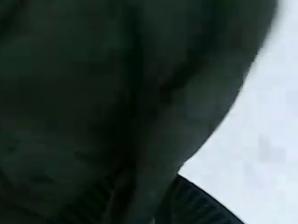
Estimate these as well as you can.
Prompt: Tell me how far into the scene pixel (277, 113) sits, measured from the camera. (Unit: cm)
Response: About 18.3 centimeters

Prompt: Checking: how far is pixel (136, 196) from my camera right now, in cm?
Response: About 12.8 centimeters

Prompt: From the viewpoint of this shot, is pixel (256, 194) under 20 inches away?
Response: Yes

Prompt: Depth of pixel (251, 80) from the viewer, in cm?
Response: About 18.1 centimeters

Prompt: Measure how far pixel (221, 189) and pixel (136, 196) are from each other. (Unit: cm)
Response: About 7.8 centimeters

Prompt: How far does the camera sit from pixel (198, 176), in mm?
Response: About 194 millimeters

